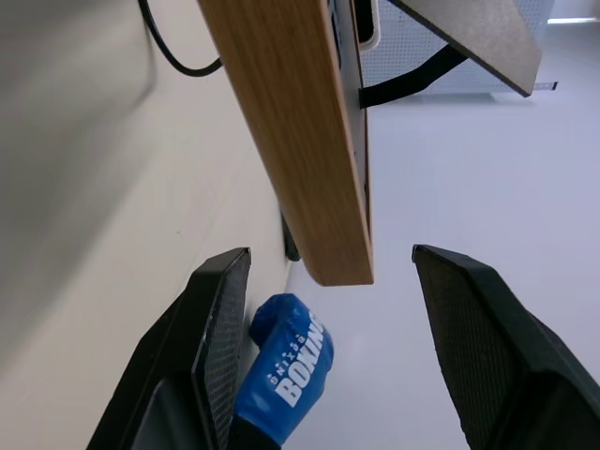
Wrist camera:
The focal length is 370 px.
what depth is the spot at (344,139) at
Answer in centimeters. The depth is 8.6 cm.
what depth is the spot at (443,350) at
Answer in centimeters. The depth is 8.6 cm.
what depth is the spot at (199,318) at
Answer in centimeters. The depth is 6.7 cm.
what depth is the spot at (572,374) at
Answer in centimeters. The depth is 5.8 cm.
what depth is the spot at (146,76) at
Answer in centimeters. The depth is 25.5 cm.
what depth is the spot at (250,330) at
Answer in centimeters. The depth is 55.7 cm.
